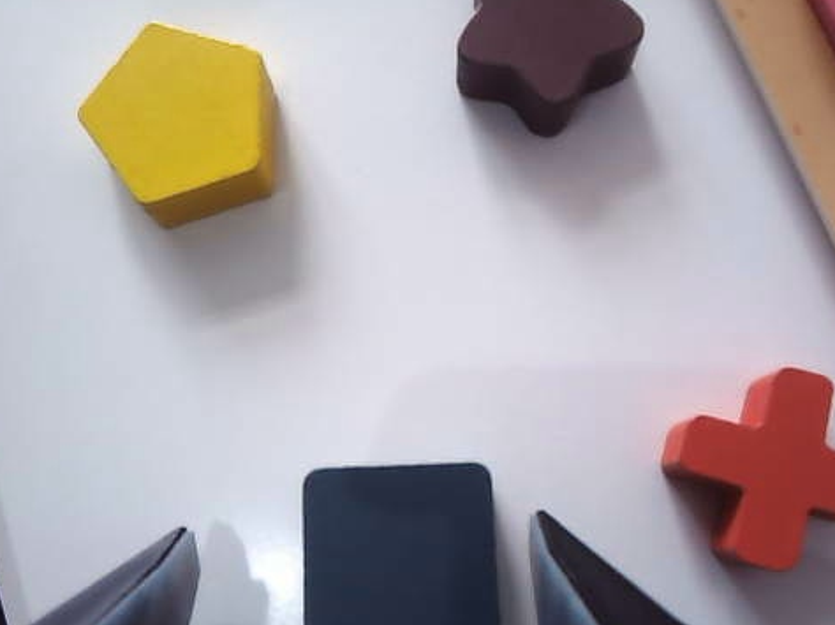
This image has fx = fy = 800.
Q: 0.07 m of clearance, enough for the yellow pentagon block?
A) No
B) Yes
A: B
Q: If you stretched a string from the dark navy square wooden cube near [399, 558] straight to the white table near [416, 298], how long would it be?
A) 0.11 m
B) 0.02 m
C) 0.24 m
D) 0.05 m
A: D
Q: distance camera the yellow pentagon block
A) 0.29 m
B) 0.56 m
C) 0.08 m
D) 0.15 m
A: D
